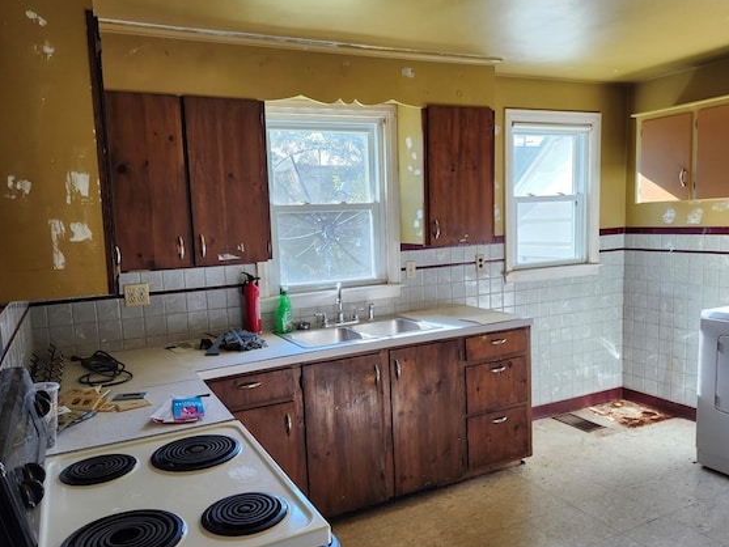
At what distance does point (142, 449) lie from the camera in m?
1.59

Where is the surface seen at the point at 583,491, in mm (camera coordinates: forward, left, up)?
(3043, -1167, -1165)

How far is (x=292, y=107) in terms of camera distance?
10.2 ft

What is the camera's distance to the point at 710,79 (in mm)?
3699

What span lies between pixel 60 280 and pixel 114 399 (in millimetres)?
647

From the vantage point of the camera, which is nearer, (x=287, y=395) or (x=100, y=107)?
(x=100, y=107)

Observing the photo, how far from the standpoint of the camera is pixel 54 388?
165cm

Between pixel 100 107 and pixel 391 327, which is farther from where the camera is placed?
pixel 391 327

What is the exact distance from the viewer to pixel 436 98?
3.28m

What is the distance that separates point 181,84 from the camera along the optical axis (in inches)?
103

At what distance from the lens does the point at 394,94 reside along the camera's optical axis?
3.13m

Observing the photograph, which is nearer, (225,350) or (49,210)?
(49,210)

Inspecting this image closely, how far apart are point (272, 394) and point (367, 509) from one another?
34.5 inches

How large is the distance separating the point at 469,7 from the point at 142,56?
4.70ft

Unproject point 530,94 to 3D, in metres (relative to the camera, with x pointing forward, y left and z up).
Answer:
(3.90, -1.12, 1.21)

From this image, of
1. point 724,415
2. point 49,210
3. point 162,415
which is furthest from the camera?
point 724,415

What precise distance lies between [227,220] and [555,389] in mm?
2760

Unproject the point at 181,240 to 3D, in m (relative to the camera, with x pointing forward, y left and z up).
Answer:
(2.65, 0.86, 0.16)

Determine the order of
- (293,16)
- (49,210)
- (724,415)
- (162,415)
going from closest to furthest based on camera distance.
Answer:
(49,210) → (162,415) → (293,16) → (724,415)

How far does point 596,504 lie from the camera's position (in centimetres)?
290

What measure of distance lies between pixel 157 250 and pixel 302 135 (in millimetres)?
1089

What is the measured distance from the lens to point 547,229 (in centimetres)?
414

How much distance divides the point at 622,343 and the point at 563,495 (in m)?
1.83
